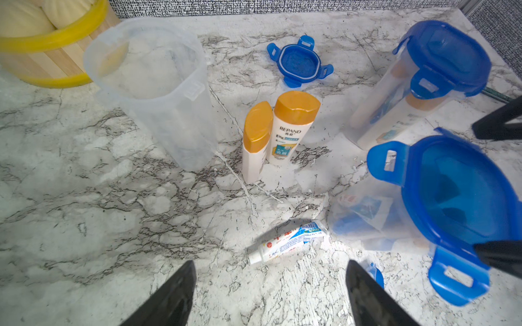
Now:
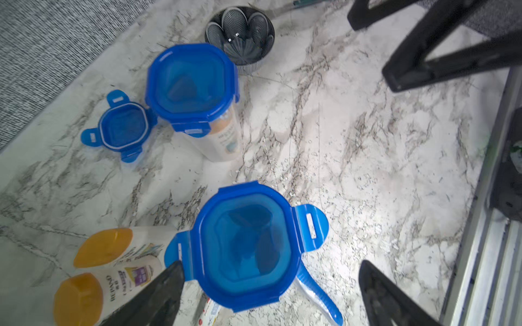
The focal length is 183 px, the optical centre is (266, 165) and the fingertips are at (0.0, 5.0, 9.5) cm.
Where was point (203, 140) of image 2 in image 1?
[397, 105]
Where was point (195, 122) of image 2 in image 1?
[444, 78]
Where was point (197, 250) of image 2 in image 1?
[413, 166]
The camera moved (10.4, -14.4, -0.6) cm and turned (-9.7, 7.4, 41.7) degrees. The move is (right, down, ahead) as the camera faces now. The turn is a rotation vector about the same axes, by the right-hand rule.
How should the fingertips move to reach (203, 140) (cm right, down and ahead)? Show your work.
In image 1: (397, 105)
Lens distortion: small
Without the rotation = (397, 105) rotated by (9.7, -7.4, -41.7) degrees = (293, 6)
Shift in y = 6 - 140 = -134 px
Pixels from centre = 6 - 165 = -159 px
Depth = (focal length × move down - pixels from centre × move ahead) / shift = (183 × (-14.4) - (-159) × (-0.6)) / (-134) = (-2635.2 - 95.4) / (-134) = -2730.6 / (-134) = 20.4 cm
Right of the camera = (x - centre x) × depth / focal length = (203 - 266) × 20.4 / 183 = -7.0 cm
Down from the camera = (y - centre y) × depth / focal length = (140 - 165) × 20.4 / 183 = -2.8 cm
From the fingertips = (right, down, depth) - fingertips = (-7.0, -2.8, 20.4) - (0.0, 5.0, 9.5) = (-7.0, -7.8, 10.9) cm
Between the fingers? no
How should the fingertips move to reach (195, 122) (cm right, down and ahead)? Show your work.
In image 1: (444, 78)
Lens distortion: small
Without the rotation = (444, 78) rotated by (9.7, -7.4, -41.7) degrees = (312, -51)
Shift in y = -51 - 122 = -173 px
Pixels from centre = -51 - 165 = -216 px
Depth = (focal length × move down - pixels from centre × move ahead) / shift = (183 × (-14.4) - (-216) × (-0.6)) / (-173) = (-2635.2 - 129.6) / (-173) = -2764.8 / (-173) = 16.0 cm
Right of the camera ≈ -6.3 cm
Down from the camera ≈ -3.5 cm
From the fingertips = (right, down, depth) - fingertips = (-6.3, -3.5, 16.0) - (0.0, 5.0, 9.5) = (-6.3, -8.5, 6.5) cm
Between the fingers? no
